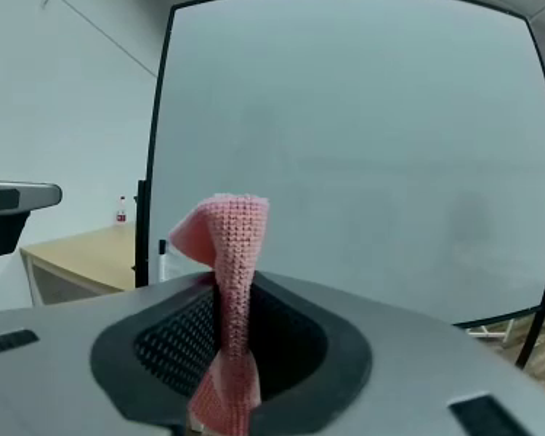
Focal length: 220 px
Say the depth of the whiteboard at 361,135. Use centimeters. The whiteboard at 361,135 sits about 45.4cm away.
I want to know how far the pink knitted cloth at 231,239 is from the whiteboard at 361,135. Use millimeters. They're about 457mm apart.
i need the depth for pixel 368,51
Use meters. About 0.413m.
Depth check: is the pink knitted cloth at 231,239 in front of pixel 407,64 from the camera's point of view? Yes
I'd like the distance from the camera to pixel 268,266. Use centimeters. Looks like 51.8cm.
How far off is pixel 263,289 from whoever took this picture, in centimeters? It's 9.4cm away.
